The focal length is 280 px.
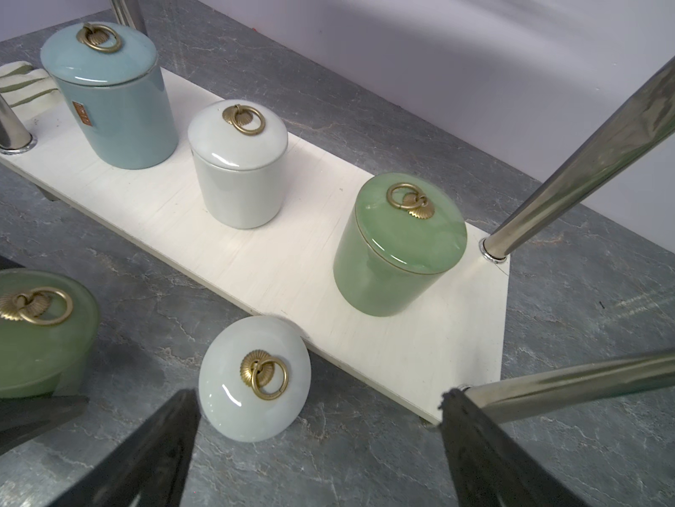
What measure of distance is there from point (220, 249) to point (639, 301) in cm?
57.2

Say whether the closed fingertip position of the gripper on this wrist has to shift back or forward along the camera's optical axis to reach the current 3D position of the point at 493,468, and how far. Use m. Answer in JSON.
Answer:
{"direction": "back", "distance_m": 0.025}

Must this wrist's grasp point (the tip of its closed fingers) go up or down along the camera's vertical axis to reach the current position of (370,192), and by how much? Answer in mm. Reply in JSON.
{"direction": "up", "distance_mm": 88}

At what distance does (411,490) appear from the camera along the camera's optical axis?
0.253 meters

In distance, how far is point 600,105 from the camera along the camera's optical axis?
1.450ft

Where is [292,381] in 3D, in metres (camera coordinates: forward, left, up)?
(0.190, 0.030, -0.079)

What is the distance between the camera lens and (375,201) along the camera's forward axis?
0.635ft

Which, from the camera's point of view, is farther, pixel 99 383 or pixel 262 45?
pixel 262 45

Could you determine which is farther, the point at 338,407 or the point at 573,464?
the point at 573,464

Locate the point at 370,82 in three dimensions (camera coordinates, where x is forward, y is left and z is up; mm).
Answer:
(552, -63, 312)

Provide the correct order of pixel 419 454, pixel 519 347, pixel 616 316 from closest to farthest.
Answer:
1. pixel 419 454
2. pixel 519 347
3. pixel 616 316

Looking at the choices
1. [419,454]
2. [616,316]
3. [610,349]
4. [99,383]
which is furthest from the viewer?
[616,316]

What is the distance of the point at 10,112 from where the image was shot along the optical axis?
0.227m

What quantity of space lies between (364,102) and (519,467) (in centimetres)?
56.0

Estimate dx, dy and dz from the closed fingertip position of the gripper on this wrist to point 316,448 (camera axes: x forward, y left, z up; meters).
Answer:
(0.153, 0.012, -0.109)

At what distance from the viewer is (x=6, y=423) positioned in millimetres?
124

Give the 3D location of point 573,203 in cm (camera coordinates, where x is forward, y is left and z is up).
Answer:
(24.9, -19.3, 3.9)

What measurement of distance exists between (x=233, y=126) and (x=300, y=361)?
164 millimetres

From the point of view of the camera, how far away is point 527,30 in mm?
421

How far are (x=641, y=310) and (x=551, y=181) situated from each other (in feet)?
1.076

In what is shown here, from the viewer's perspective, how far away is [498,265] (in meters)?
0.316

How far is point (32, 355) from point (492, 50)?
0.607 meters

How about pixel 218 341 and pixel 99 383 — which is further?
pixel 99 383

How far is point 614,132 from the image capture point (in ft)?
0.695

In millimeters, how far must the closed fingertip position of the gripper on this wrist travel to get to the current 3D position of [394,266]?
106

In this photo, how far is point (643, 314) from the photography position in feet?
1.411

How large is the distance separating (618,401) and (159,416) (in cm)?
47.0
